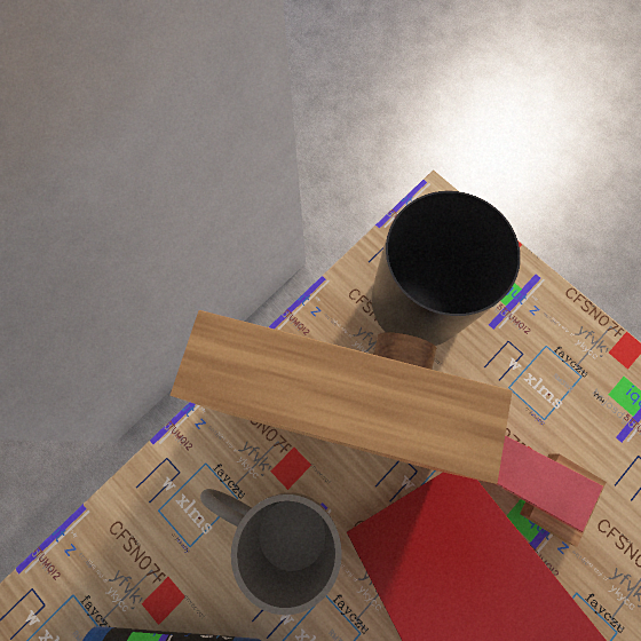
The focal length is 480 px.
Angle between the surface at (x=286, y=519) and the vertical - 90°
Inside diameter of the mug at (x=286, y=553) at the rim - 3 inches
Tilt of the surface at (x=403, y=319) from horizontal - 89°
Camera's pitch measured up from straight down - 14°
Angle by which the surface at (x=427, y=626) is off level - 33°
